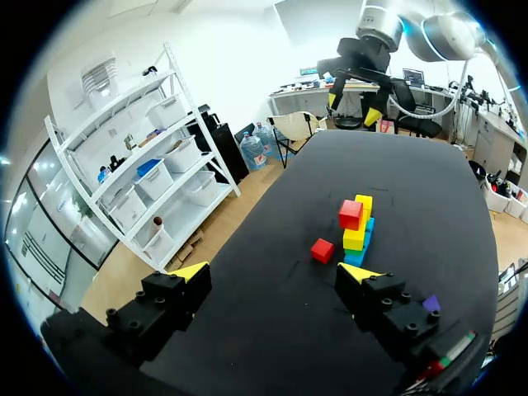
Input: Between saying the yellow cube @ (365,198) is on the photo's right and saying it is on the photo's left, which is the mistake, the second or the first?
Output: the second
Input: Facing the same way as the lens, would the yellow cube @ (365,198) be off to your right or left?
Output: right
